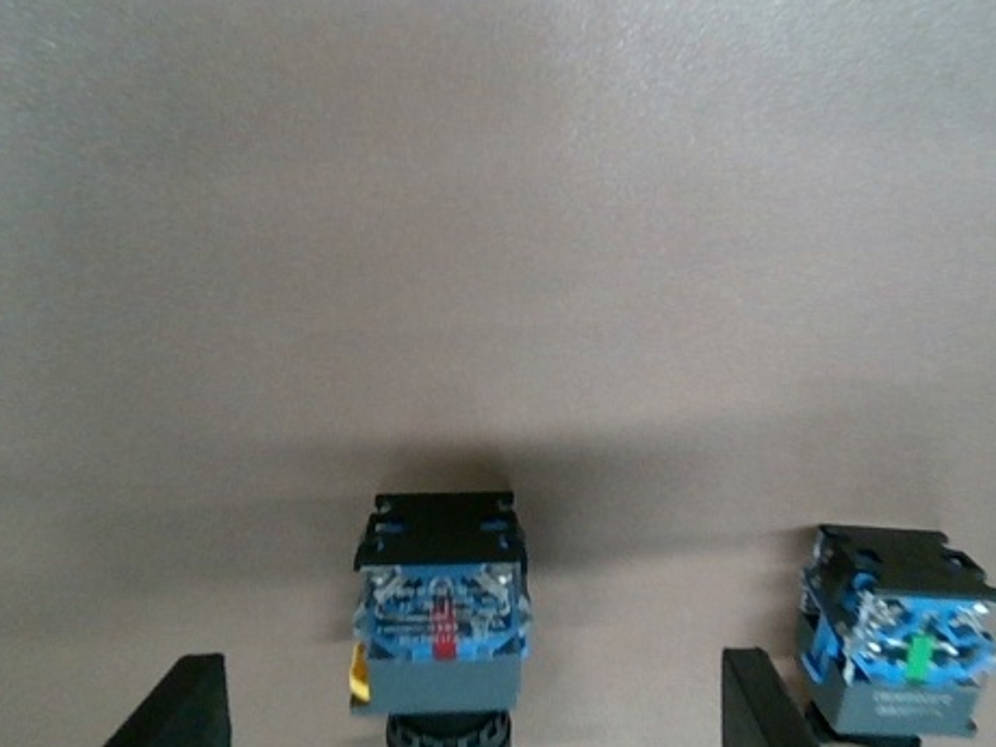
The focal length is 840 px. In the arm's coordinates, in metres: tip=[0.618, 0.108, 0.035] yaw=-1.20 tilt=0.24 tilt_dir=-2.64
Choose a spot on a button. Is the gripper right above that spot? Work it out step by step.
Button: pixel (450, 672)
Where the gripper would land: (475, 635)
Gap right in the picture ≈ -0.005 m
Gap up in the picture ≈ -0.010 m
Picture right, in the arm's axes = (cos(yaw), sin(yaw)) = (cos(-1.20), sin(-1.20)) = (0.362, -0.932)
Picture up, in the arm's axes = (-sin(yaw), cos(yaw)) = (0.932, 0.362)
Move = gap right * picture right + gap up * picture up = -0.005 * (0.362, -0.932) + (-0.010) * (0.932, 0.362) = (-0.011, 0.001) m
Target = tip + move = (0.618, 0.108) + (-0.011, 0.001) = (0.607, 0.109) m
Distance to move = sqrt((-0.011)^2 + 0.001^2) = 0.011 m
Lined up (within 0.02 m)? 0.011 < 0.02, so yes
